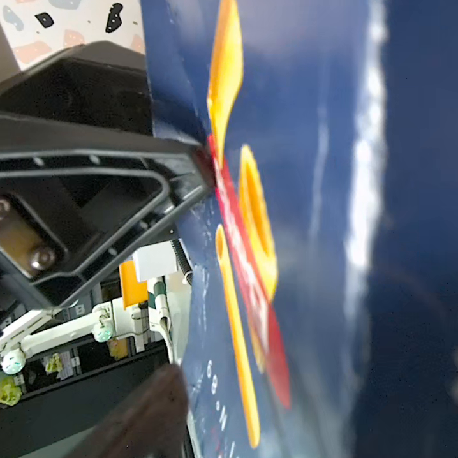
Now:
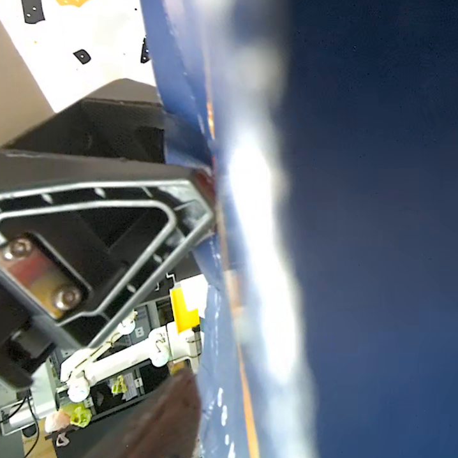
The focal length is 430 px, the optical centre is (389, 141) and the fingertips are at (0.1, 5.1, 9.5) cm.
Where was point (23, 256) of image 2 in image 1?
[0, 215]
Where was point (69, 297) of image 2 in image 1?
[44, 258]
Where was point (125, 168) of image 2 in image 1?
[120, 138]
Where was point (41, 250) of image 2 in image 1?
[19, 211]
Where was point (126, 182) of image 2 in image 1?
[123, 151]
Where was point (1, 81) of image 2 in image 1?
out of view
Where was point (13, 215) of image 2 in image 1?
[0, 176]
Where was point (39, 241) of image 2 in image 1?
[18, 202]
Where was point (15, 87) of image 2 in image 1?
out of view
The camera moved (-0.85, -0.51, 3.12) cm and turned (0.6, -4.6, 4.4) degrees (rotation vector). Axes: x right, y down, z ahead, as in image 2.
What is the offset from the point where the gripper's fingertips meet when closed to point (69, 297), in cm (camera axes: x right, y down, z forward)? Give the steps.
Match in image 1: (44, 258)
Lens distortion: small
Without the rotation = (44, 258) rotated by (-0.6, 4.6, -4.4) degrees = (106, 280)
Disparity in x = 106 − 69 = 37 px
Pixels from centre = 106 − 389 = -283 px
Depth = (focal length × move right − pixels from centre × move ahead) ÷ disparity = (430 × (-0.85) − (-283) × 3.12) ÷ 37 = (-365.5 − (-882.96)) ÷ 37 = 517.46 ÷ 37 = 14.0 cm
Right of the camera ≈ -10.4 cm
Down from the camera ≈ 4.8 cm
Offset = (right, down, depth) − fingertips = (-10.4, 4.8, 14.0) − (0.1, 5.1, 9.5) = (-10.5, -0.3, 4.5) cm
Between the fingers? no
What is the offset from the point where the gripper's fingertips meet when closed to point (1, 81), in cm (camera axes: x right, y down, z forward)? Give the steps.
Match in image 1: out of view, so can't triangulate
Depth ≈ 15.3 cm
Right of the camera = (x − centre x) × depth ÷ focal length = (1 − 389) × 15.3 ÷ 430 = -13.8 cm
Down from the camera = (y − centre y) × depth ÷ focal length = (81 − 141) × 15.3 ÷ 430 = -2.1 cm
Offset = (right, down, depth) − fingertips = (-13.8, -2.1, 15.3) − (0.1, 5.1, 9.5) = (-13.9, -7.2, 5.8) cm
Between the fingers? no
